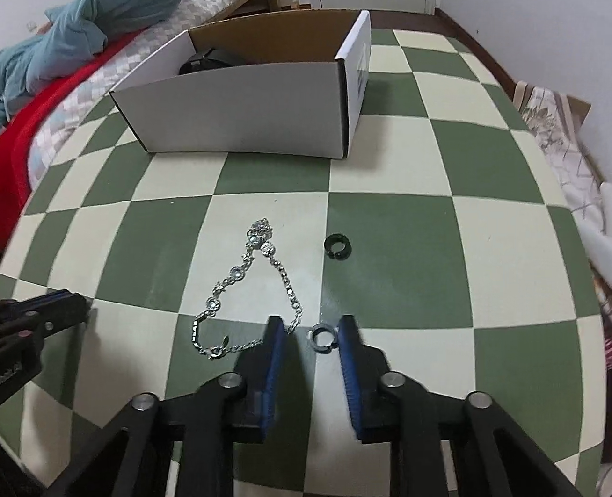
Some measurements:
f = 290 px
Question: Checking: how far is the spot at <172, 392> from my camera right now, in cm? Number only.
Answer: 12.3

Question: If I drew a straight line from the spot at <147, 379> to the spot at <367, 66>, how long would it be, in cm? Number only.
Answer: 26.8

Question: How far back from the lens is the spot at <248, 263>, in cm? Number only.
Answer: 15.2

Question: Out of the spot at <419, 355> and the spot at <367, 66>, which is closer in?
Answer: spot at <419, 355>

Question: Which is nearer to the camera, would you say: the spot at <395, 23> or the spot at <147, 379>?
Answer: spot at <147, 379>

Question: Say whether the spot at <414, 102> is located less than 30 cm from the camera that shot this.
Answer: yes

